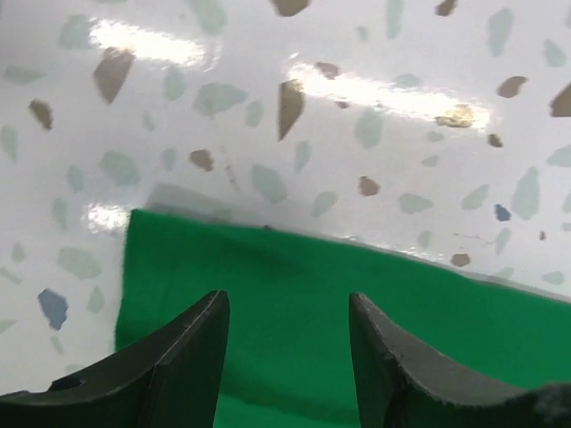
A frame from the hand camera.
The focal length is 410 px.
Query: what's the side-to-side gap from the fingers to the green cloth at x=286, y=425
Answer in cm.
Result: left: 0.6 centimeters
Query: Find the distance between the green cloth at x=286, y=425 and the camera.
Options: 16.1 centimeters | 23.3 centimeters
Result: 23.3 centimeters
